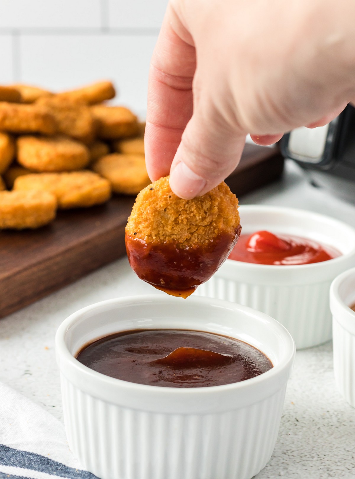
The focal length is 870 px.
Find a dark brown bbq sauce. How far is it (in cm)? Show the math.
Location: (174, 358)
Edge pixels: (77, 354), (272, 364)
Span in pixels = √((272 − 77)² + (364 − 354)²) = 195 px
Actual span ≈ 7.6 cm
Depth = focal length × actual span ÷ span in pixels = 870 × 7.6 ÷ 195 = 33.9 cm
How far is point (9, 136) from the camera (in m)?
0.53
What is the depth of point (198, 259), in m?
0.33
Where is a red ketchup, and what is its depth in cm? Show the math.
Location: (280, 249)
Edge pixels: (233, 248), (340, 253)
Span in pixels = √((340 − 233)² + (253 − 248)²) = 107 px
Actual span ≈ 5.3 cm
Depth = focal length × actual span ÷ span in pixels = 870 × 5.3 ÷ 107 = 43.1 cm
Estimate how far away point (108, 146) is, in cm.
60.1
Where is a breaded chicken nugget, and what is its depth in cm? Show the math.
Location: (180, 236)
Edge pixels: (130, 265), (237, 203)
Span in pixels = √((237 − 130)² + (265 − 203)²) = 124 px
Actual span ≈ 4.6 cm
Depth = focal length × actual span ÷ span in pixels = 870 × 4.6 ÷ 124 = 32.3 cm
